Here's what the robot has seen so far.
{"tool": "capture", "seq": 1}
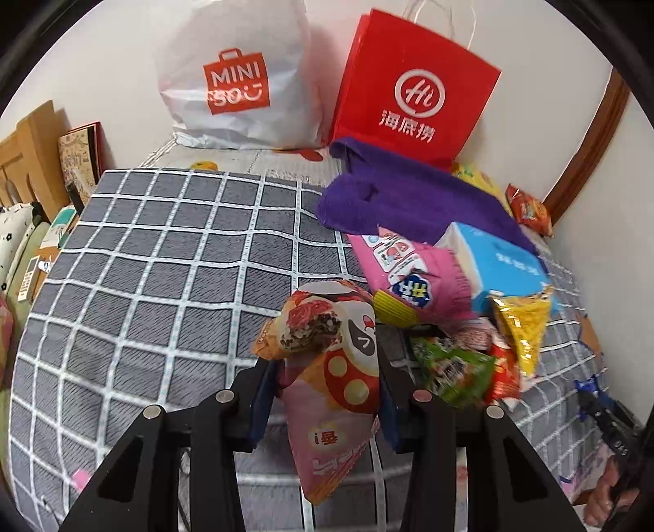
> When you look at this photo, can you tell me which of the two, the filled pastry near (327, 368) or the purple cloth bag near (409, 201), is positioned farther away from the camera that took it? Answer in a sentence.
The purple cloth bag, it's more distant.
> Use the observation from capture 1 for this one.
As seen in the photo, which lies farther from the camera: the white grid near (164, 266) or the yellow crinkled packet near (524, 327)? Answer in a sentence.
It would be the white grid.
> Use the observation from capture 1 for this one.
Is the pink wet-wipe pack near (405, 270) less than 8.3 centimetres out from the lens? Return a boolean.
false
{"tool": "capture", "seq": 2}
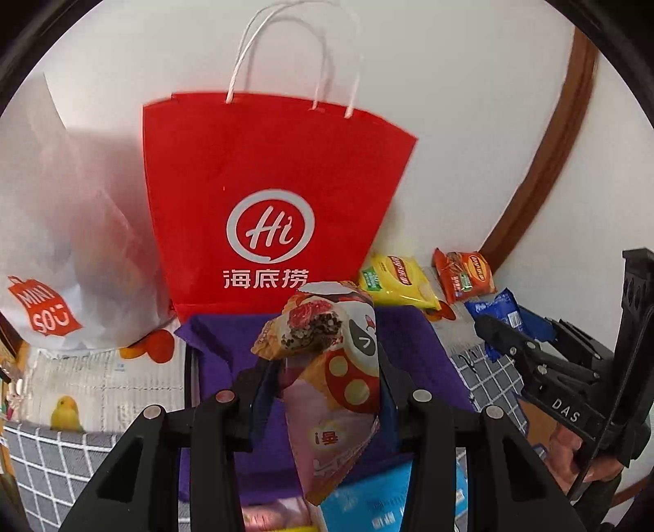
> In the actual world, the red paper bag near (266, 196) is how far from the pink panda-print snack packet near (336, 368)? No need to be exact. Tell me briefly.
Around 17 centimetres.
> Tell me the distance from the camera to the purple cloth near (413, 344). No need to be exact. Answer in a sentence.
I'd say 35 centimetres.
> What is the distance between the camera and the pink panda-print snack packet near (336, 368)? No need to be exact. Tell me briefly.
Maybe 8 centimetres.
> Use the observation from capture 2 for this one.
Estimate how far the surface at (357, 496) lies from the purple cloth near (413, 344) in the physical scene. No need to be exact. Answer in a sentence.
I get 24 centimetres.
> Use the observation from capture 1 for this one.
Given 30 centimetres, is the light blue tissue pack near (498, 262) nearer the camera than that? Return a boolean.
true
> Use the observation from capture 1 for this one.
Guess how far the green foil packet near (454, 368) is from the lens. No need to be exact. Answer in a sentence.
That's 14 centimetres.
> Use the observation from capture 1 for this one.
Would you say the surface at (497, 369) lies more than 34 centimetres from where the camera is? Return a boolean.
false
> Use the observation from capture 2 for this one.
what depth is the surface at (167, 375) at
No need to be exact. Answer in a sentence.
The camera is 24 centimetres from the surface at (167, 375).
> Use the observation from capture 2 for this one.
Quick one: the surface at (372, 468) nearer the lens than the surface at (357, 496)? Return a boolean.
false
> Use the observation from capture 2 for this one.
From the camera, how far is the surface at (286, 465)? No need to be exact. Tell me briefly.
Approximately 21 centimetres.
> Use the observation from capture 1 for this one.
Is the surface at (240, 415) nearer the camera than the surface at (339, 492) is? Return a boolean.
true
